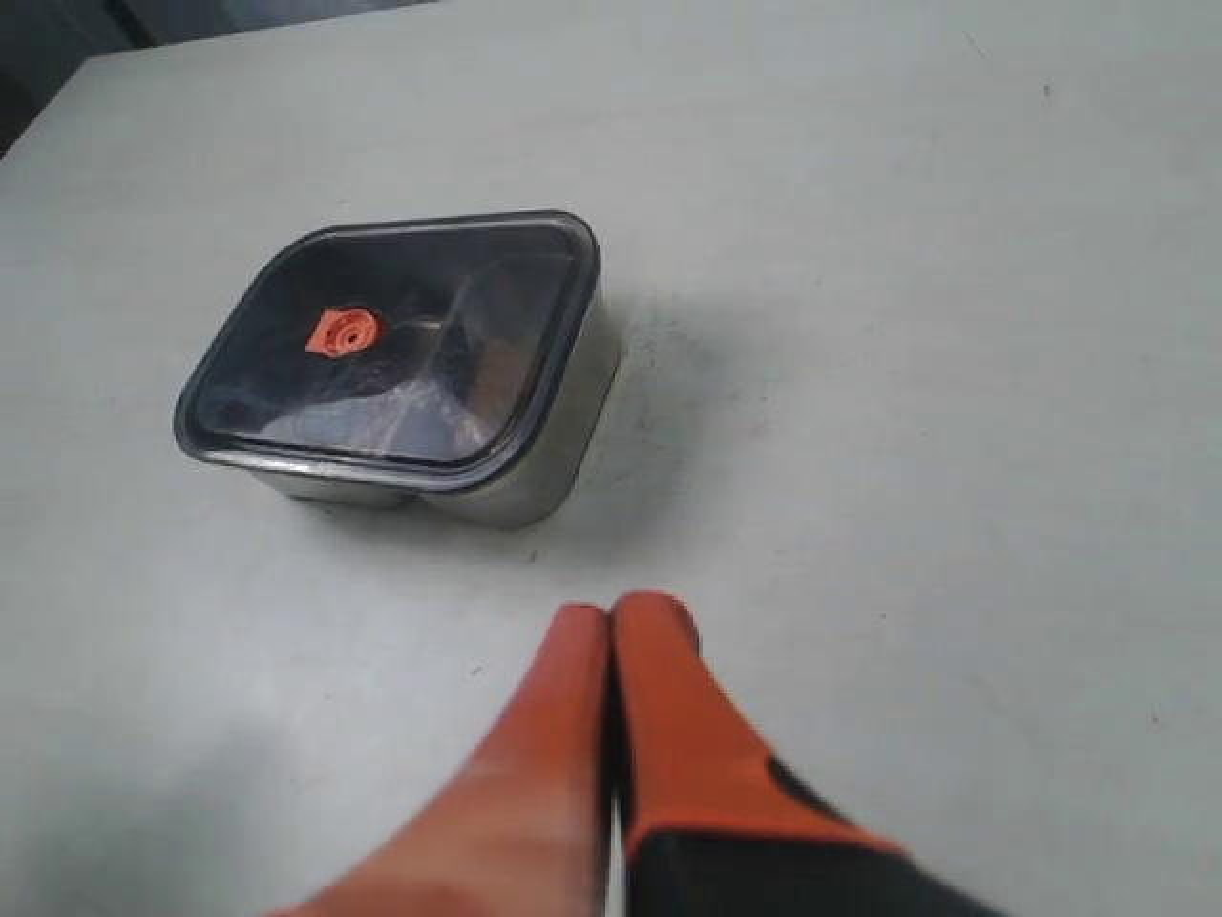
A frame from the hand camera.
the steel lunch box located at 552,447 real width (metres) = 0.218
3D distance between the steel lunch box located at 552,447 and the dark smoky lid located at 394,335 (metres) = 0.106
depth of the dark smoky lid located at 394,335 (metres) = 0.467
